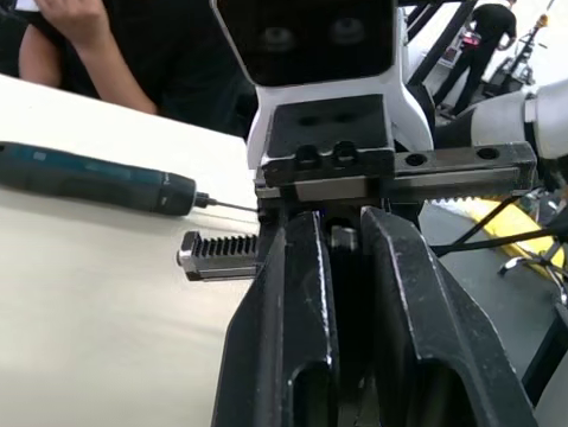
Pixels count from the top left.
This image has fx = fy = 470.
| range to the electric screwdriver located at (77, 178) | 0.395m |
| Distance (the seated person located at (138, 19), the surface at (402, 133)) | 0.824m |
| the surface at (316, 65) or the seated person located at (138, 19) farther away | The seated person located at (138, 19) |
